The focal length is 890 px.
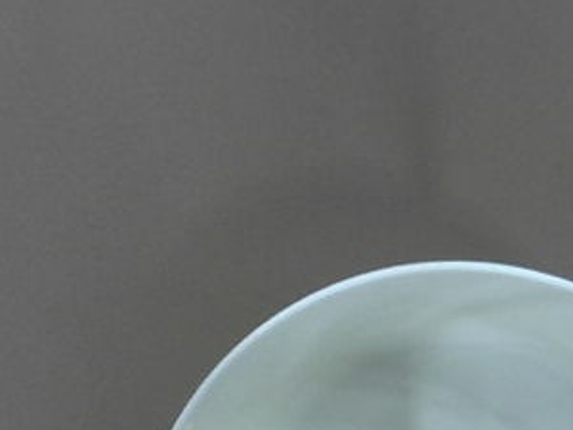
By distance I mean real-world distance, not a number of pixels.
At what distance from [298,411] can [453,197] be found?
61 millimetres

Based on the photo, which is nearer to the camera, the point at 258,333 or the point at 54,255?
the point at 258,333

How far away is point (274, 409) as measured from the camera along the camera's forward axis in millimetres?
197

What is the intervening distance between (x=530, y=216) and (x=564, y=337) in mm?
34

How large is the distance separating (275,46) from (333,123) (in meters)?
0.02

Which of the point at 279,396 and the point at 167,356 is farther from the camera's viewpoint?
the point at 167,356

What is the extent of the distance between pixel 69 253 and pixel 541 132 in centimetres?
11.7

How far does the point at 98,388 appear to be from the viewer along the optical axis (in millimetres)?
217

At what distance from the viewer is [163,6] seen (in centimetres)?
22.3

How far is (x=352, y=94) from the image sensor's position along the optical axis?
0.698 feet

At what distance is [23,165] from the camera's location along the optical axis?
0.23 meters

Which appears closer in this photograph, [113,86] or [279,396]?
[279,396]

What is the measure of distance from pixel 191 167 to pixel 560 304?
0.10 metres

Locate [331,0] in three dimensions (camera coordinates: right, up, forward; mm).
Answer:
(11, 51, 216)

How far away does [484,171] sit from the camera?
0.675ft

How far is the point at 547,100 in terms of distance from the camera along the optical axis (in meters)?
0.20

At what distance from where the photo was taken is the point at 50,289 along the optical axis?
0.728 ft

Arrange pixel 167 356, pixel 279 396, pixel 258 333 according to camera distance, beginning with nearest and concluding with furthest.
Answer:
pixel 258 333, pixel 279 396, pixel 167 356

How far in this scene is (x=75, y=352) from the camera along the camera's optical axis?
8.63 inches

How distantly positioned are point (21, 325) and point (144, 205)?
0.04 m

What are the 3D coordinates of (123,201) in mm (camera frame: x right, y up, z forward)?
(-40, 3, 221)

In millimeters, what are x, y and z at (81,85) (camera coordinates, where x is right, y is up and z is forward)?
(-51, 32, 225)

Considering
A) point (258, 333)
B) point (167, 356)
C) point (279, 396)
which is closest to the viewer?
point (258, 333)
